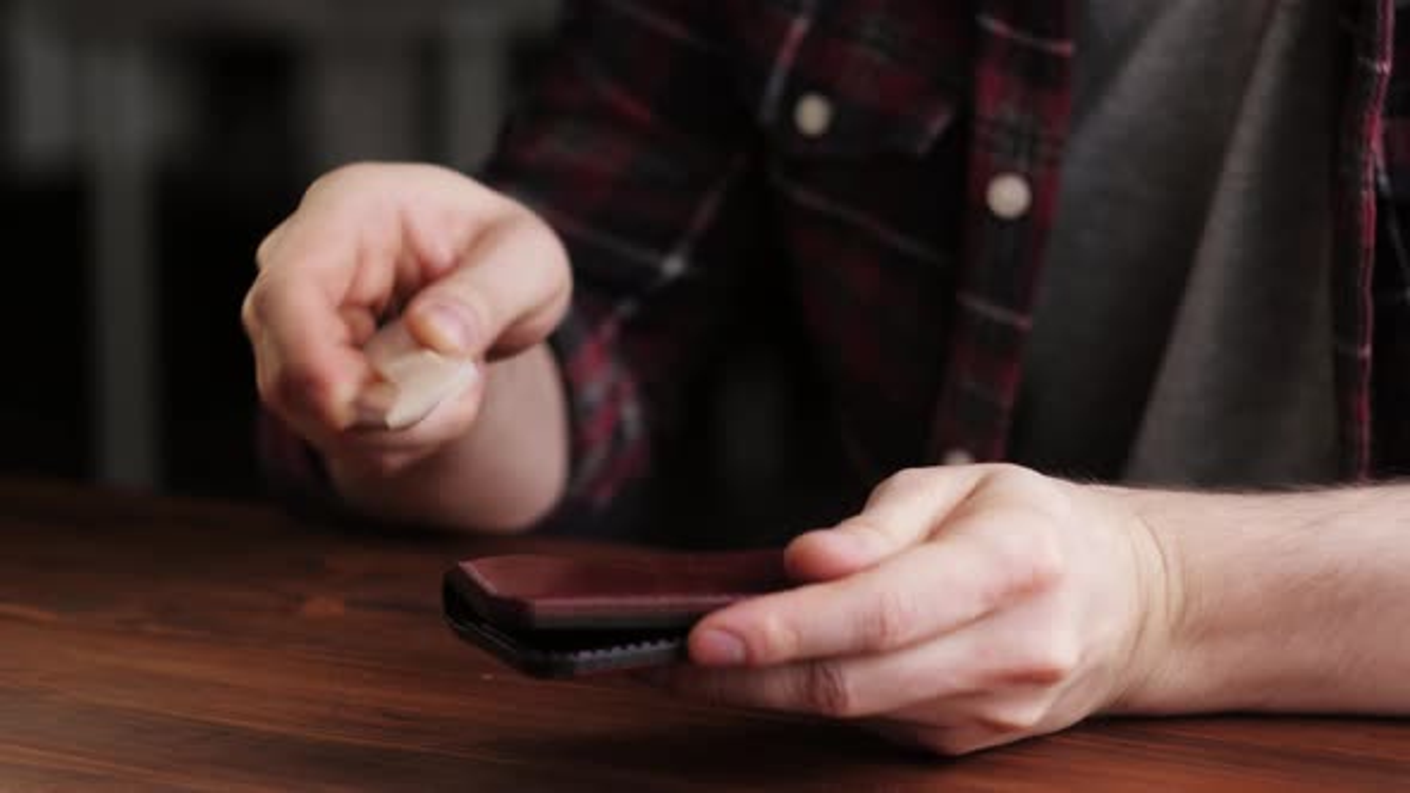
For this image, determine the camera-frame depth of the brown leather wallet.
I'd say 0.703 meters.
